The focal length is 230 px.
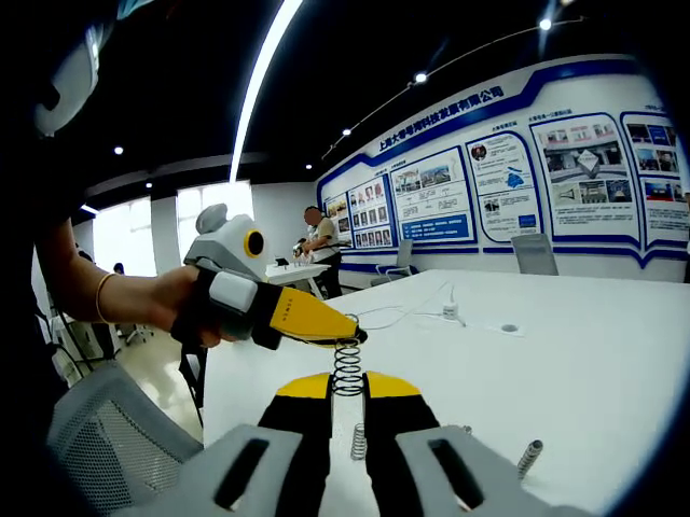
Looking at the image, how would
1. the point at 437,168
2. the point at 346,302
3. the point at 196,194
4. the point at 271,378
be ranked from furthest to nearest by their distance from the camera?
the point at 196,194 > the point at 437,168 > the point at 346,302 > the point at 271,378

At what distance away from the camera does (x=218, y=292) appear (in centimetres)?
12.7

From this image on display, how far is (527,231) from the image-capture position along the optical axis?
1558 mm

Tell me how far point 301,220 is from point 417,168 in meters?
2.965

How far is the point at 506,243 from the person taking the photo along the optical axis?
1.783 meters

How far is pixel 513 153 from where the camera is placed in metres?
1.475

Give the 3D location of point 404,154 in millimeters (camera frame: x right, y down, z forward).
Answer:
(725, -1458, 2631)

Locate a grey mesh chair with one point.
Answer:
(109,432)

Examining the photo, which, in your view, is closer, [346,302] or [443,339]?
[443,339]

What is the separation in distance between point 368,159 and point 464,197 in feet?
5.749

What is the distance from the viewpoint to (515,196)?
1.585m

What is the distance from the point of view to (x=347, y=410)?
276 mm

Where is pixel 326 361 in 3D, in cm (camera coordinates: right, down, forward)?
(-4.7, 19.4, 43.5)

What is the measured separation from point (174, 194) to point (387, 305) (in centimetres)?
485.5

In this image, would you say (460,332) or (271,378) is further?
(460,332)

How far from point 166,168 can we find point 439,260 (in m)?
4.545

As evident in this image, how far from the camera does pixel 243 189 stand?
4.168 m

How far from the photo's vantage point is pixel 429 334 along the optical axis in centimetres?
48.3
